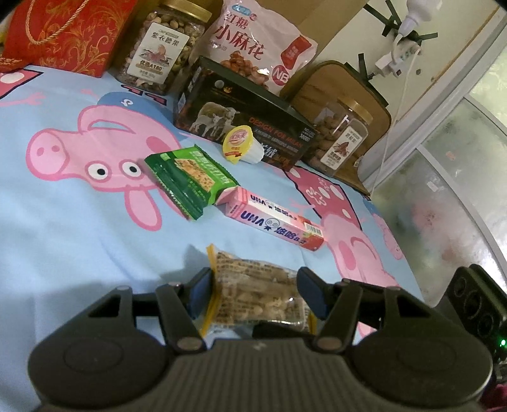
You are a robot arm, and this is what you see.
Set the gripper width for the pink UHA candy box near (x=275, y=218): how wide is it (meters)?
The true width of the pink UHA candy box near (x=275, y=218) is 0.029 meters.
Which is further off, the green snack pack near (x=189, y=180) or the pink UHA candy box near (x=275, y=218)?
Measured from the camera, the farther of the green snack pack near (x=189, y=180) and the pink UHA candy box near (x=275, y=218) is the pink UHA candy box.
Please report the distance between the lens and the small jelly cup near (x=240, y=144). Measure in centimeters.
The small jelly cup near (x=240, y=144) is at a depth of 27.2 centimeters.
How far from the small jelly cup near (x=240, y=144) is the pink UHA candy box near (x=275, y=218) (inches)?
Going straight from the pink UHA candy box near (x=275, y=218) to the small jelly cup near (x=240, y=144) covers 4.3 inches.
